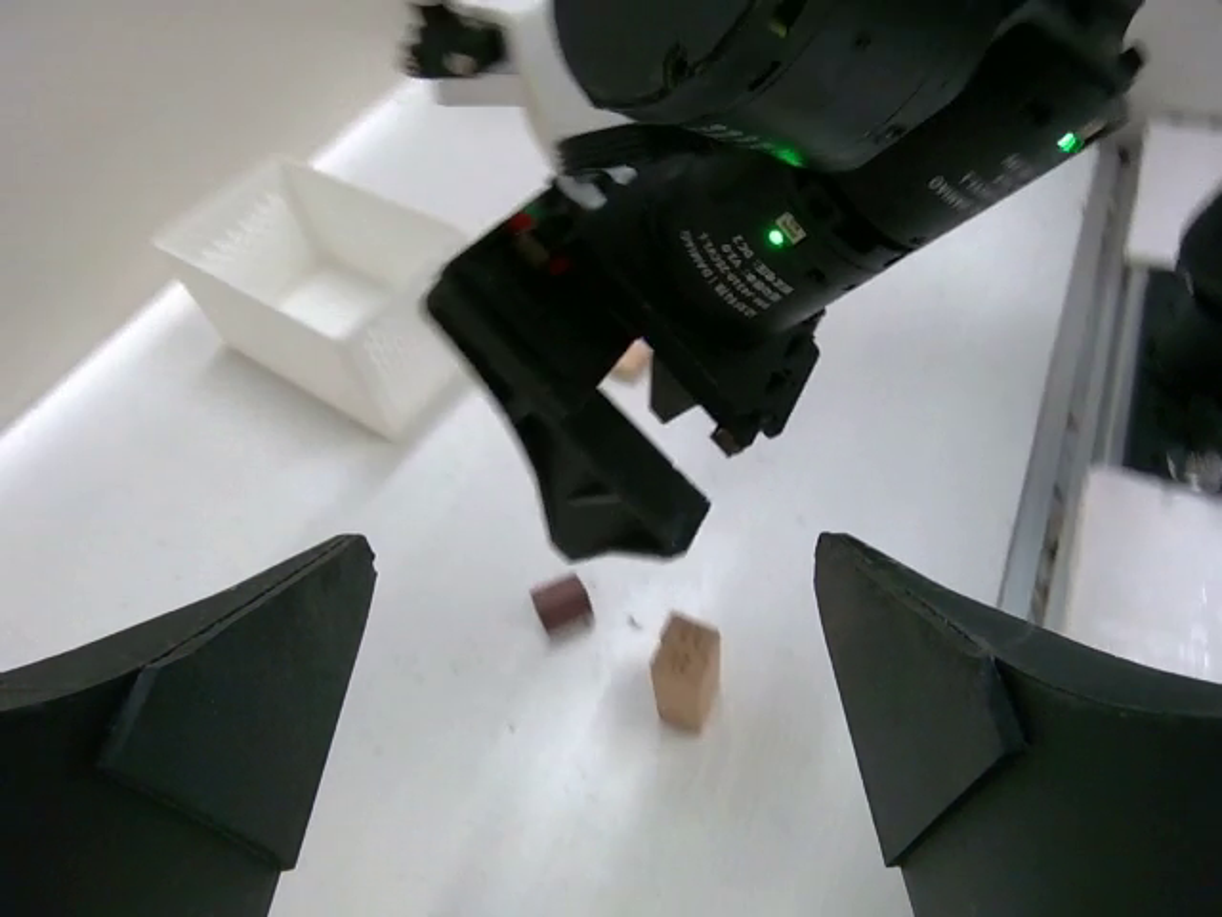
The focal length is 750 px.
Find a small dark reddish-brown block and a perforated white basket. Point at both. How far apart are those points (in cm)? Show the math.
Small dark reddish-brown block: at (562, 602), depth ≈ 41.9 cm
Perforated white basket: at (312, 272), depth ≈ 63.3 cm
Offset across the image ≈ 33.3 cm
Depth offset = 63.3 − 41.9 = 21.4 cm
Total distance = √(offset across the image² + depth offset²) = √(33.3² + 21.4²) = 39.6 cm
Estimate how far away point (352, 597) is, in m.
0.142
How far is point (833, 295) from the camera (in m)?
0.203
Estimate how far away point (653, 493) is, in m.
0.220
